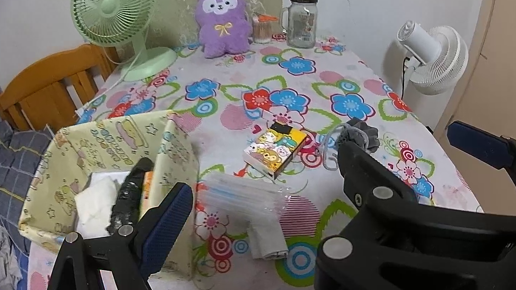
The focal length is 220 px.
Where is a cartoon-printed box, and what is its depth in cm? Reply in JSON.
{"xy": [276, 148], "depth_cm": 27.2}
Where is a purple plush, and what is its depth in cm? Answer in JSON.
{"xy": [223, 20], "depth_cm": 49.1}
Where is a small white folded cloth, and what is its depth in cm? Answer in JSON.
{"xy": [269, 240], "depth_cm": 19.3}
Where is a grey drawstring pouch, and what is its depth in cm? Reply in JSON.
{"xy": [360, 133], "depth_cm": 27.2}
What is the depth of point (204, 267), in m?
0.180
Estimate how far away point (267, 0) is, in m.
0.589
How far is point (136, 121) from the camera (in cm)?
20.6
